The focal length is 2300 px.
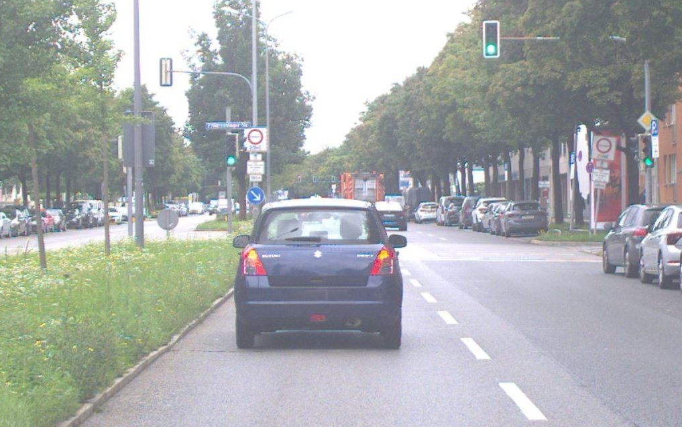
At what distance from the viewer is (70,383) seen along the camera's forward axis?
14643mm

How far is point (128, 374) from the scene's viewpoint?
15.9m

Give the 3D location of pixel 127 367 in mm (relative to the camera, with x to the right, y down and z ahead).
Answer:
(-1476, 1054, 15841)

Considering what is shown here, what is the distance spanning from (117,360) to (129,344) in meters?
0.17

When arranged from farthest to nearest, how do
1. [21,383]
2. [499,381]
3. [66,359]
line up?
1. [499,381]
2. [66,359]
3. [21,383]

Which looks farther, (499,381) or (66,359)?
(499,381)

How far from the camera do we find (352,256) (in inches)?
867

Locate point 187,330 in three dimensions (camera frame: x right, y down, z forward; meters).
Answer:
(-1.58, 1.19, 23.58)

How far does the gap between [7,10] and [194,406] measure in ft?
24.1

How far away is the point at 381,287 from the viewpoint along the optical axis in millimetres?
21914

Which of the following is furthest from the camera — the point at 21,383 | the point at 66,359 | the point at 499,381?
the point at 499,381

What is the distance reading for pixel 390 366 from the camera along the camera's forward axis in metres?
21.0

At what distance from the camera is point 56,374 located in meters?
14.6

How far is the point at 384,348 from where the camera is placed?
23.6m

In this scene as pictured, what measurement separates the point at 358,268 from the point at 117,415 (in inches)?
251

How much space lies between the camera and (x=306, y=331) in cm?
2268

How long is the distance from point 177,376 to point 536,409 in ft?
13.6

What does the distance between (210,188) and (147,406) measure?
202 ft

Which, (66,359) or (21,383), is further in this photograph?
(66,359)

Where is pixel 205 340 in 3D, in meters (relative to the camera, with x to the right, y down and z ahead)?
(-1.45, 1.34, 24.62)

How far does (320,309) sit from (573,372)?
9.28 feet

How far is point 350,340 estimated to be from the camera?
861 inches
